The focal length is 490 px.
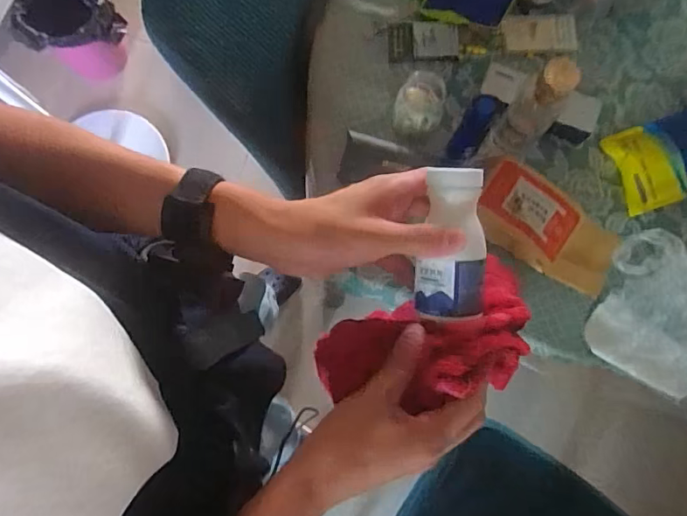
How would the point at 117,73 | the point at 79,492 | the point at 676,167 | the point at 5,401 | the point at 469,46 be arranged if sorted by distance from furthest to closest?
1. the point at 117,73
2. the point at 469,46
3. the point at 676,167
4. the point at 79,492
5. the point at 5,401

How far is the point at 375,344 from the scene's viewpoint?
1.148 feet

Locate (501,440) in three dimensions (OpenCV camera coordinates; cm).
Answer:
(29.7, 34.3, 91.7)

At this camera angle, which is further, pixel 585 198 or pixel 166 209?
pixel 585 198

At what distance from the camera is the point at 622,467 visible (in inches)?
52.14

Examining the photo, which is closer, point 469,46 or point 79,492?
point 79,492

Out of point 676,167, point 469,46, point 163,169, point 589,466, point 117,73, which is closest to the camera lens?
point 163,169

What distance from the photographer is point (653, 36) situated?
2.347ft

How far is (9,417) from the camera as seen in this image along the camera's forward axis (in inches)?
8.45

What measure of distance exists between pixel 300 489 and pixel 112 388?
0.129 m

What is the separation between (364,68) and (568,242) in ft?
1.217

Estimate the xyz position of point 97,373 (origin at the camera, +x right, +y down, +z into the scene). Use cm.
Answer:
(-13.3, 6.2, 26.4)

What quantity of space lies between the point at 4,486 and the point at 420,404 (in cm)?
23.4

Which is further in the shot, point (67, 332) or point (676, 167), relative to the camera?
point (676, 167)

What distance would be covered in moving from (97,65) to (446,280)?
5.236 ft

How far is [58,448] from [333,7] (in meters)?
0.677

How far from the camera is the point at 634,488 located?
1.324 metres

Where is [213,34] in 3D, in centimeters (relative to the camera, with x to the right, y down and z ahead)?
(-17.0, -29.3, 64.0)

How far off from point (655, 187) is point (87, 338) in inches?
26.82

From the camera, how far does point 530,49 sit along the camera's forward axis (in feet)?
2.283

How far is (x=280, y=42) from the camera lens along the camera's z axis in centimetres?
72.6

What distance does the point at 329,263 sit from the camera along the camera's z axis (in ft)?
1.094

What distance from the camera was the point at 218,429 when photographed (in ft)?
1.284
